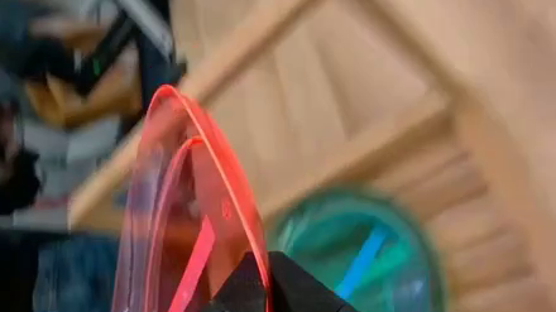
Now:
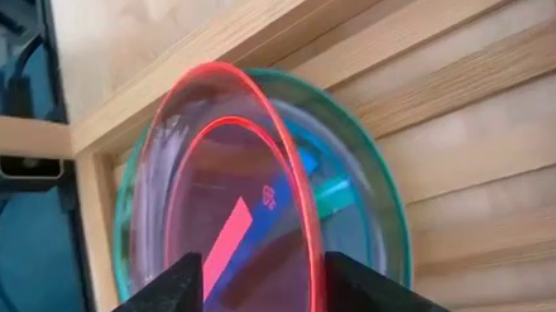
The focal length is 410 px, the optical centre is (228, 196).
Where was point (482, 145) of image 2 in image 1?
[454, 224]
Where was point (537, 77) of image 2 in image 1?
[474, 190]
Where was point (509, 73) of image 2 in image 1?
[462, 189]
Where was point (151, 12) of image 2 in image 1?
[264, 160]
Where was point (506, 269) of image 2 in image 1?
[475, 286]
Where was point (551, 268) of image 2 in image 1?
[496, 282]
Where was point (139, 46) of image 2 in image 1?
[257, 179]
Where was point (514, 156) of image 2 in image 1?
[470, 228]
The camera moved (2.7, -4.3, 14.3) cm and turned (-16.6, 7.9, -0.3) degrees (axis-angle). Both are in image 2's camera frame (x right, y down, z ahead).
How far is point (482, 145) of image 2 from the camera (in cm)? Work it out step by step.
Match in image 1: (454, 224)
Lens distortion: small
With the camera's turn undone = (454, 224) rotated by (16.6, -7.9, 0.3) degrees = (389, 107)
Parallax in x = 389 - 482 = -93 px
Pixels from centre = 389 - 228 = 161 px
Depth = (focal length * move right - pixels from centre * move ahead) / parallax = (410 * 2.7 - 161 * 14.3) / (-93) = (1107 - 2302.3) / (-93) = -1195.3 / (-93) = 12.9 cm
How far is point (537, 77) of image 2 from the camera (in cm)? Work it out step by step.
Match in image 1: (474, 190)
Lens distortion: small
With the camera's turn undone = (474, 190) rotated by (16.6, -7.9, 0.3) degrees = (412, 73)
Parallax in x = 412 - 537 = -125 px
Pixels from centre = 412 - 228 = 184 px
Depth = (focal length * move right - pixels from centre * move ahead) / parallax = (410 * 2.7 - 184 * 14.3) / (-125) = (1107 - 2631.2) / (-125) = -1524.2 / (-125) = 12.2 cm
